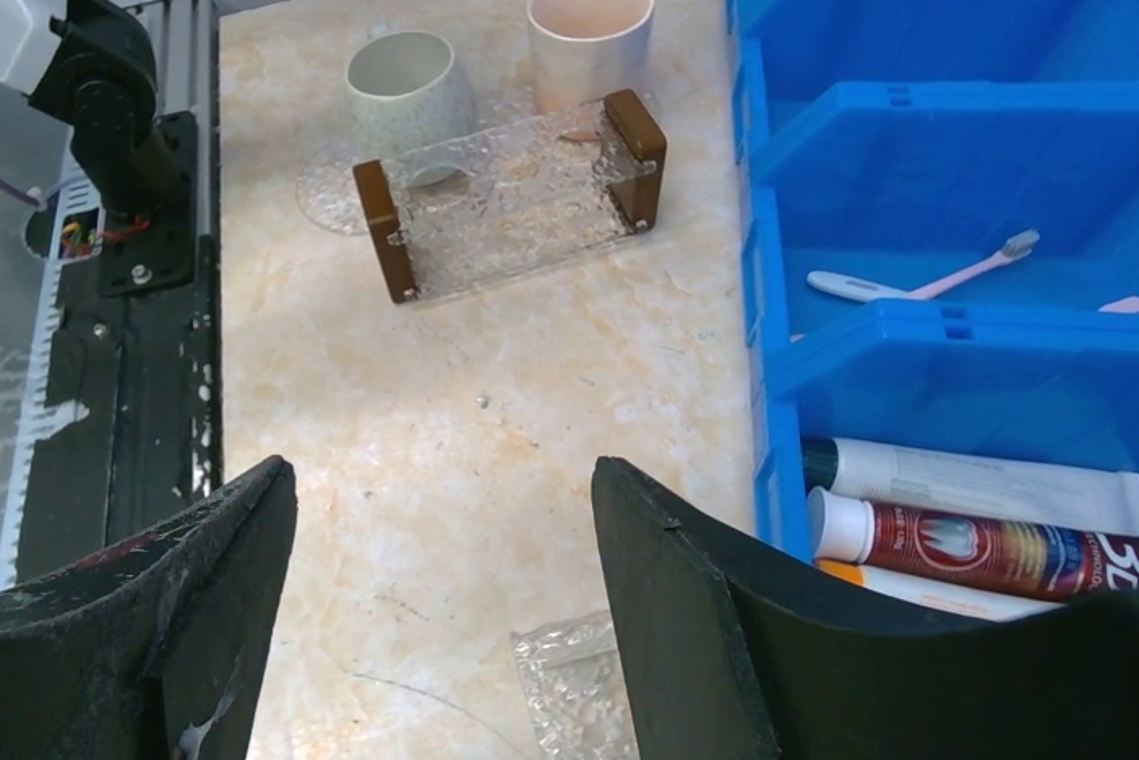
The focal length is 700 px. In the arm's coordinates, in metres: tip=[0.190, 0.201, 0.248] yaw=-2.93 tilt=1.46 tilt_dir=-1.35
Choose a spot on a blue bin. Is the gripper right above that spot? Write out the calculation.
Blue bin: pixel (945, 98)
Going straight down, the gripper lands at: (495, 682)
Gap right in the picture ≈ 0.252 m
Gap up in the picture ≈ 0.260 m
Picture right, in the arm's axes = (cos(yaw), sin(yaw)) = (cos(-2.93), sin(-2.93)) = (-0.978, -0.210)
Picture up, in the arm's axes = (-sin(yaw), cos(yaw)) = (0.210, -0.978)
Move = gap right · picture right + gap up · picture up = 0.252 · (-0.978, -0.210) + 0.260 · (0.210, -0.978) = (-0.192, -0.307) m
Goal = tip + move = (0.190, 0.201) + (-0.192, -0.307) = (-0.002, -0.106) m
Length of the move = √((-0.192)² + (-0.307)²) = 0.362 m
Lined up (within 0.02 m)? 0.362 ≥ 0.02, so no
